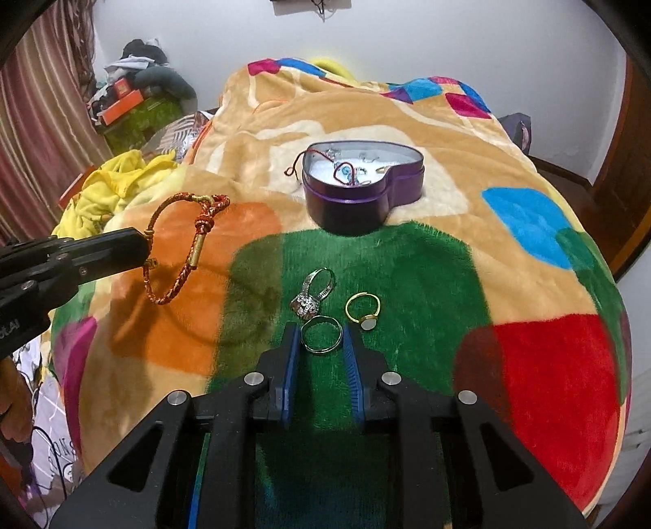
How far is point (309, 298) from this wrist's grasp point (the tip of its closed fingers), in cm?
2.2

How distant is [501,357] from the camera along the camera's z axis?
9.6 cm

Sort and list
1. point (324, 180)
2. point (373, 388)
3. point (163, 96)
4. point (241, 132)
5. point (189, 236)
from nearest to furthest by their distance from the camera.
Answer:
1. point (373, 388)
2. point (189, 236)
3. point (324, 180)
4. point (241, 132)
5. point (163, 96)

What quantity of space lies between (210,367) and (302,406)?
0.050m

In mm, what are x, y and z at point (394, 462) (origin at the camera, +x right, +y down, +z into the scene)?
(20, 49, 48)

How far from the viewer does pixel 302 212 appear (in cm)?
19.0

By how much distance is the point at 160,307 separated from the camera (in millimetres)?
122

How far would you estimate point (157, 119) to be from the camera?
1.171 metres

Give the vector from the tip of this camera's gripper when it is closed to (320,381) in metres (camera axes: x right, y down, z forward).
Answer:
(0.000, 0.015, -0.023)

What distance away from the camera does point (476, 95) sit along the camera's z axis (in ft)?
1.558

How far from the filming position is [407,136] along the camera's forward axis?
0.807ft

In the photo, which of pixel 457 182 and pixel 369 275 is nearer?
pixel 369 275

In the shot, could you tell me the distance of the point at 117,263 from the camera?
9.1cm

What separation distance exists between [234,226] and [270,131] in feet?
0.603

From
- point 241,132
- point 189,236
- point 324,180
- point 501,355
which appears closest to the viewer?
point 501,355

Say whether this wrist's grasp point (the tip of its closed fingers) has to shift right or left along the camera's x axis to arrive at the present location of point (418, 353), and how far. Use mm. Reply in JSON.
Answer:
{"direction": "right", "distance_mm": 47}

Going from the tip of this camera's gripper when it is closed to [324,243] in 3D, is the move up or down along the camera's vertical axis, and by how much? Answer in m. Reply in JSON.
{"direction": "up", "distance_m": 0.053}

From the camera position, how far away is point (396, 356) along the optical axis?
110mm

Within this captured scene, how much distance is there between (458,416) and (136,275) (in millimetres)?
178

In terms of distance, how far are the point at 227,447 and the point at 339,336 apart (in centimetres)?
8.1

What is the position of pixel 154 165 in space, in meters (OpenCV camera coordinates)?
(-0.389, -0.249, 0.470)

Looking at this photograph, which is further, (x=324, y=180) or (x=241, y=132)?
(x=241, y=132)

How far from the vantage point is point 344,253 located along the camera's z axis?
0.156 m

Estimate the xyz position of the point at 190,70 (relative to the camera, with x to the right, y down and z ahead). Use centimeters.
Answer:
(-84.7, -132.6, 111.6)

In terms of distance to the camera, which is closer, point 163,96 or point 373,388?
point 373,388

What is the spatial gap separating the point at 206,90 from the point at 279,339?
6.018 feet

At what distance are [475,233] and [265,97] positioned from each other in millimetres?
569
